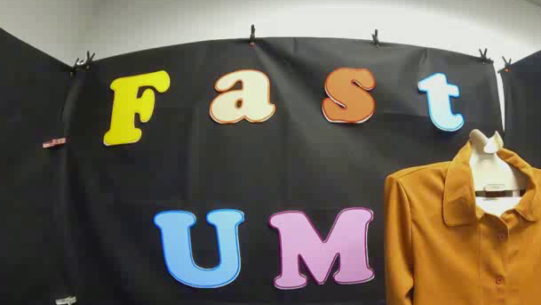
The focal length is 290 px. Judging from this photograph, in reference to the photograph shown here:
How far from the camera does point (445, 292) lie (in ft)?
1.23

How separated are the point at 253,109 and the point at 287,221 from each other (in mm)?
467

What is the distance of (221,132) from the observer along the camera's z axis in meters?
1.03

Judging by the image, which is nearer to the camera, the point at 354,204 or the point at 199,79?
the point at 354,204

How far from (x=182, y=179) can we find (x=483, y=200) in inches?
35.47

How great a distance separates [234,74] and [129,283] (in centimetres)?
97.3

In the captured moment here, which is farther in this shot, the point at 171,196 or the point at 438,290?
the point at 171,196

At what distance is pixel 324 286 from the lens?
903 mm

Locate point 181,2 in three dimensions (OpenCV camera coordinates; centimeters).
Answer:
(-49.5, -86.8, 123.2)

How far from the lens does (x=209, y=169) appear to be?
999 millimetres

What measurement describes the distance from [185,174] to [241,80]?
43.8 cm

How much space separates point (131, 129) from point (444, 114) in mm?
1247

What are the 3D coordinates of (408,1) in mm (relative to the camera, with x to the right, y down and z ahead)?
(644, -952, 1218)

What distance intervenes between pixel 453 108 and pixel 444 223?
87.7cm

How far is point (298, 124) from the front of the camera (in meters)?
1.03

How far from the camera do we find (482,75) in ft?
3.62

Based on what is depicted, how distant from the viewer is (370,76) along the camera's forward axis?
1080 millimetres

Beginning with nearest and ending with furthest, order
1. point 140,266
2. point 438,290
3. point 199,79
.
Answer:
point 438,290, point 140,266, point 199,79

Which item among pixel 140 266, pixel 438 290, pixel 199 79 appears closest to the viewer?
pixel 438 290

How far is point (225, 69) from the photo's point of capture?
108.2 cm

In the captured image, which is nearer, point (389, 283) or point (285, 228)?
point (389, 283)

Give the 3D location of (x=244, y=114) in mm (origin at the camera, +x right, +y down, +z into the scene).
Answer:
(-96, -158, 1041)

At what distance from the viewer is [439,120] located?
1037 mm
